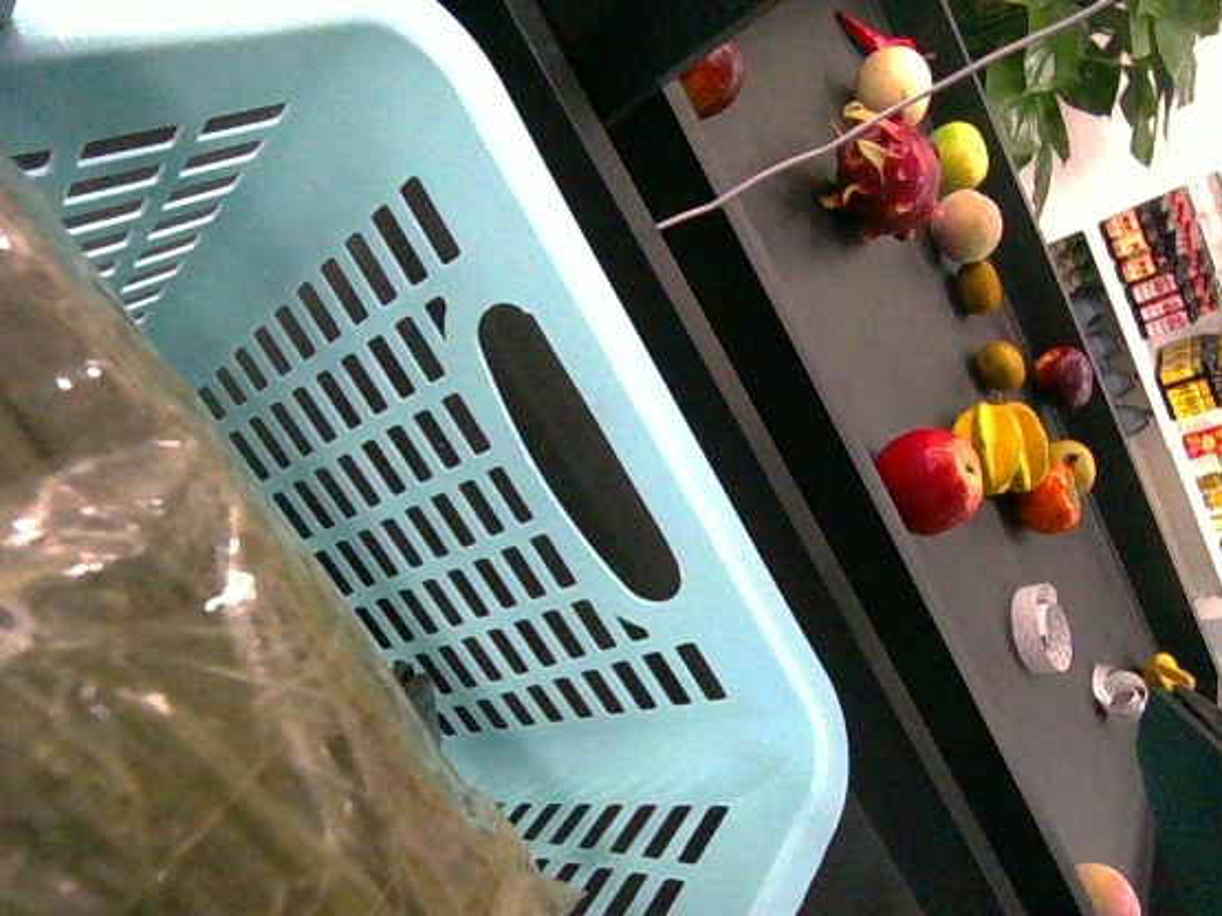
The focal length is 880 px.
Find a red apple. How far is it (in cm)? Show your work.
Pixel: (932, 474)
Opposite edges: (912, 433), (957, 523)
Apparent size = sqrt((957 - 912)^2 + (523 - 433)^2) = 101 px
Physical size ≈ 9.0 cm
Distance from the camera = focal length * physical size / apparent size = 880 * 9.0 / 101 = 78.4 cm
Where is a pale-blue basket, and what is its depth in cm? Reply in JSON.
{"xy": [304, 186], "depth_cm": 25.1}
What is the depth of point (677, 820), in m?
0.302
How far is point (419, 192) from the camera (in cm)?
25.0
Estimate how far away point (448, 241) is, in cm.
25.6
